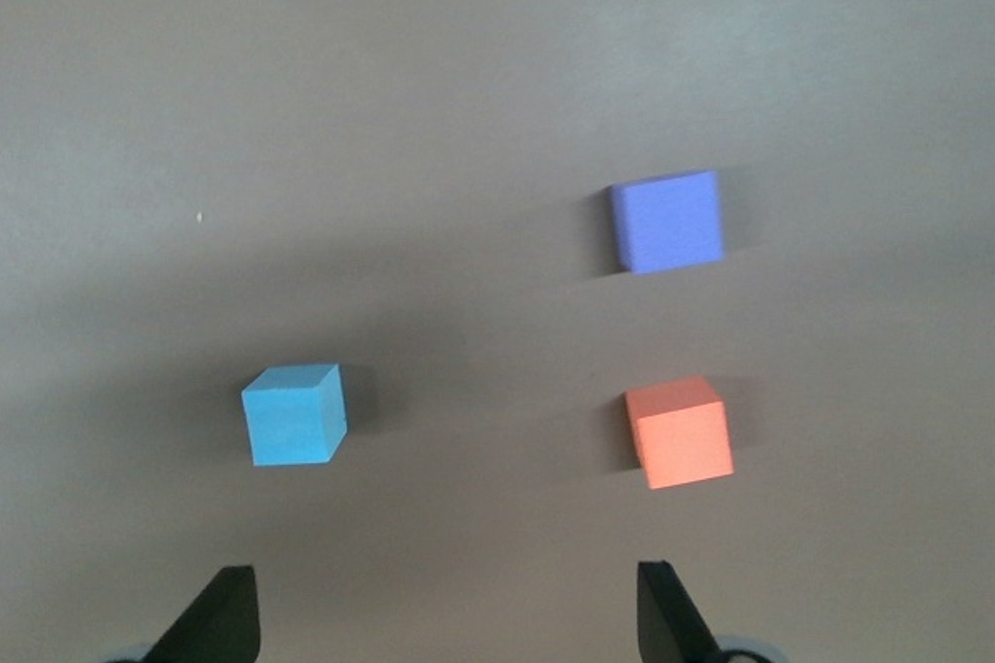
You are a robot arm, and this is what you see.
**Question:** Horizontal position check: is the blue block seen at (x=297, y=412) right or left of the orange block seen at (x=679, y=432) in the image?
**Answer:** left

**Question:** In the image, to move the purple block seen at (x=669, y=220) to the blue block seen at (x=297, y=412), is the direction down or up?
**Answer:** down

**Question:** To get the blue block seen at (x=297, y=412) over to the purple block seen at (x=669, y=220), would it have to go right or left in the image?
**Answer:** right

**Question:** Which is it in the photo: is the purple block seen at (x=669, y=220) up or down from the orange block seen at (x=679, y=432)?
**Answer:** up

**Question:** Moving 50 centimetres along the pointing direction, do the gripper's fingertips undershoot the blue block seen at (x=297, y=412)?
**Answer:** No.

